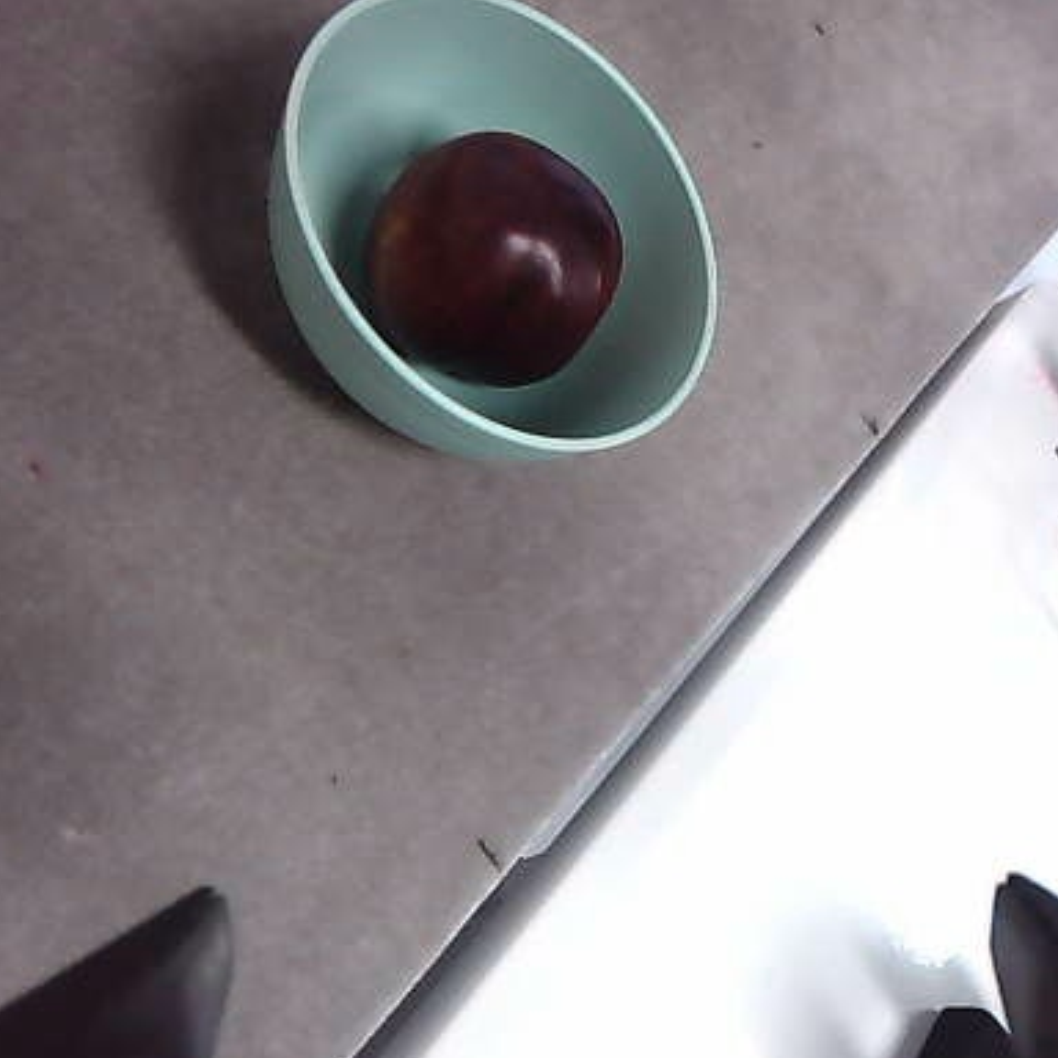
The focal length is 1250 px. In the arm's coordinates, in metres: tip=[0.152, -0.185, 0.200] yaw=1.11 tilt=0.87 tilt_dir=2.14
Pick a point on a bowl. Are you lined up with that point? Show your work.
Bowl: at (420, 64)
Where the gripper would land if lowered vertically: (178, 1009)
Error right in the image ~ 0.023 m
Error up in the image ~ 0.232 m
Image right, in the arm's axes = (cos(yaw), sin(yaw)) = (cos(1.11), sin(1.11)) = (0.445, 0.896)
Image up, in the arm's axes = (-sin(yaw), cos(yaw)) = (-0.896, 0.445)
Move = error right * image right + error up * image up = 0.023 * (0.445, 0.896) + 0.232 * (-0.896, 0.445) = (-0.198, 0.124) m
Goal = tip + move = (0.152, -0.185) + (-0.198, 0.124) = (-0.046, -0.061) m
Distance to move = sqrt((-0.198)**2 + 0.124**2) = 0.234 m
Lined up (within 0.02 m)? 0.234 >= 0.02, so no
